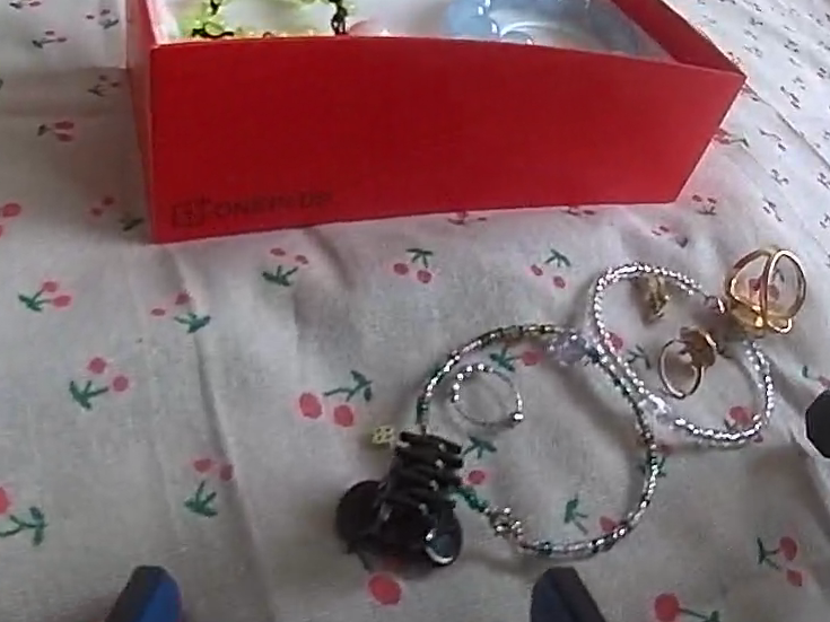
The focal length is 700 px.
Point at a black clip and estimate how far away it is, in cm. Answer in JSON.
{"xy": [404, 506], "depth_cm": 12.6}
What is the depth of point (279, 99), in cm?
14.3
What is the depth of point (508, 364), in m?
0.165
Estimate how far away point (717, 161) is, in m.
0.234
